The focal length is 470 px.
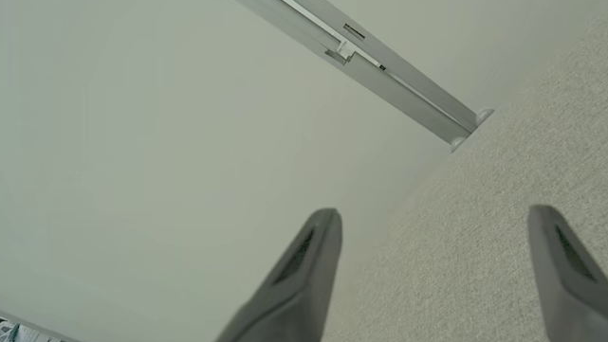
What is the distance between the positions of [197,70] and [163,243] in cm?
40.6

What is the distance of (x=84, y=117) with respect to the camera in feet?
3.014

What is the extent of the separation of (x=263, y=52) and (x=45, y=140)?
0.455 m

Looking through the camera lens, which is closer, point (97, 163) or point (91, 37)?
point (91, 37)

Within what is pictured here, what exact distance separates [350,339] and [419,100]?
46.7 cm

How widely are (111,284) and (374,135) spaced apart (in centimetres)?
70.8

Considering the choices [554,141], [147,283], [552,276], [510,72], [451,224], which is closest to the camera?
[552,276]

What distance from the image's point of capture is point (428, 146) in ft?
2.650

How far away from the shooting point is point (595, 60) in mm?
298

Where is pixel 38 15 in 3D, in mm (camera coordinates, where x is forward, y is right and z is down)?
(830, -401, -240)

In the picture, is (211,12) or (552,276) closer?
(552,276)

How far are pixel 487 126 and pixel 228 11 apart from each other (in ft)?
1.589

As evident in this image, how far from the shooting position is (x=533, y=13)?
0.646 metres

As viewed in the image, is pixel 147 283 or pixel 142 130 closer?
pixel 142 130

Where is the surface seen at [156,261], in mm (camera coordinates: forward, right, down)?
(1089, -304, 196)

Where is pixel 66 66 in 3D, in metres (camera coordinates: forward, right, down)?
(0.871, -0.378, -0.170)

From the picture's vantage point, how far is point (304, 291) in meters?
0.087

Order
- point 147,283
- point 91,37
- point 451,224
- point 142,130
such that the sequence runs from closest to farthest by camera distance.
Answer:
point 451,224 → point 91,37 → point 142,130 → point 147,283

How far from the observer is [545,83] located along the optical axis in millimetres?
350

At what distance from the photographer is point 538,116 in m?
0.327

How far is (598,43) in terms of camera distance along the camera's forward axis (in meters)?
0.307

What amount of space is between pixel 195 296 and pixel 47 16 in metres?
0.622

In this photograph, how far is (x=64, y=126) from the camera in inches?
36.87
